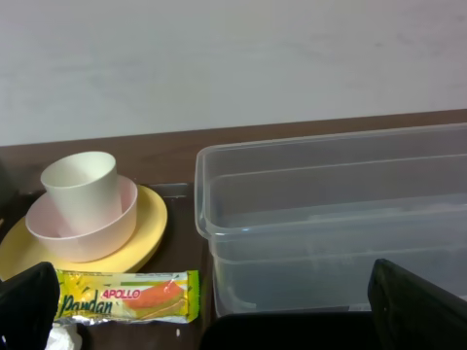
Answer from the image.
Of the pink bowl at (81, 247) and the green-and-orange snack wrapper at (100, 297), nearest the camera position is the green-and-orange snack wrapper.
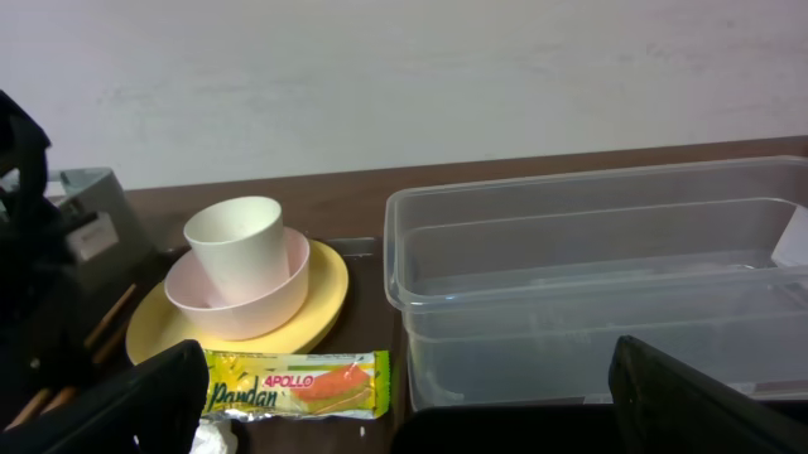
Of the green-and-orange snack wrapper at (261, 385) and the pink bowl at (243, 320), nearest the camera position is the green-and-orange snack wrapper.
